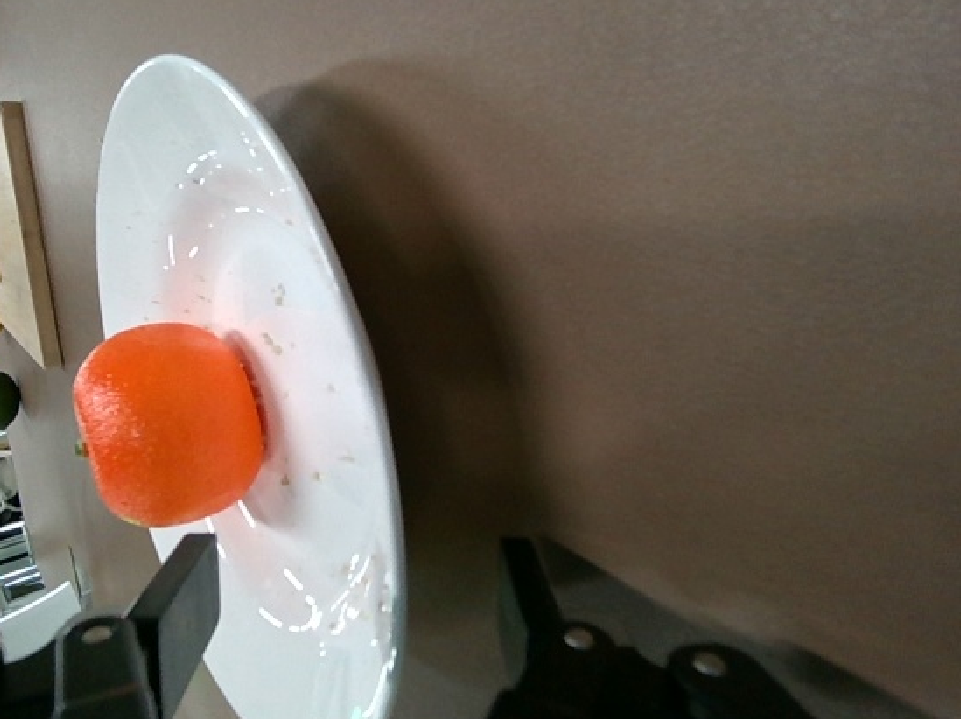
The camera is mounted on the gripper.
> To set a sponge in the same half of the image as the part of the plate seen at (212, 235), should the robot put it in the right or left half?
left
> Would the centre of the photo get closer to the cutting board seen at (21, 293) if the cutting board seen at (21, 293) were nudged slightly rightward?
yes
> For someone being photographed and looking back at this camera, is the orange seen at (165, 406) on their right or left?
right
